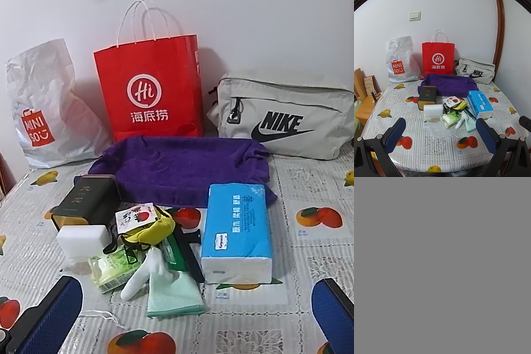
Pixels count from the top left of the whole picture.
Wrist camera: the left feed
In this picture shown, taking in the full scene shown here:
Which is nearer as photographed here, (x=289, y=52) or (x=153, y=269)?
(x=153, y=269)

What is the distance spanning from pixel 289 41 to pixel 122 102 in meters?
0.469

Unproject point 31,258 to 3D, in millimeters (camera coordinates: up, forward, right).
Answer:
(-140, 422, -266)

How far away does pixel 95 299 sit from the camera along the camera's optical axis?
337 mm

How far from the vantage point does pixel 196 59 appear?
631 millimetres

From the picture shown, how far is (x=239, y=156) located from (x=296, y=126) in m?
0.148

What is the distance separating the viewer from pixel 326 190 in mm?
471

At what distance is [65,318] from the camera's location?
3.45 inches

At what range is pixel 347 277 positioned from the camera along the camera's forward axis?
30.2cm

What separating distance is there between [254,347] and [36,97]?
0.655m

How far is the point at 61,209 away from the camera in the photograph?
16.88 inches

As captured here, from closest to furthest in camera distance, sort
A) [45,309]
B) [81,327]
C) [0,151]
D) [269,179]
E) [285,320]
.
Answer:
[45,309] < [285,320] < [81,327] < [269,179] < [0,151]

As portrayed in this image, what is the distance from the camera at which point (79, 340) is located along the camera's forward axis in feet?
0.933

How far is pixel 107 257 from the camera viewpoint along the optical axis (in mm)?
360

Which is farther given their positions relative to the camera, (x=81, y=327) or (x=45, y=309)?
(x=81, y=327)

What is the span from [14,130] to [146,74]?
1.924 ft

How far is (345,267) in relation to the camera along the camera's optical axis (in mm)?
317

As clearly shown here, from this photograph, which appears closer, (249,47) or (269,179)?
(269,179)

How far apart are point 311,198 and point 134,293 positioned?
350 millimetres

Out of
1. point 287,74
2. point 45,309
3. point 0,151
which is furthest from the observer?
point 0,151

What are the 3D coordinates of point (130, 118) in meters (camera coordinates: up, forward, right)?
(0.149, 0.668, -0.116)

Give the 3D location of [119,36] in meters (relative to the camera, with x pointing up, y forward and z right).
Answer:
(0.391, 0.670, -0.162)

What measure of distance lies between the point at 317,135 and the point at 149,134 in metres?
0.408
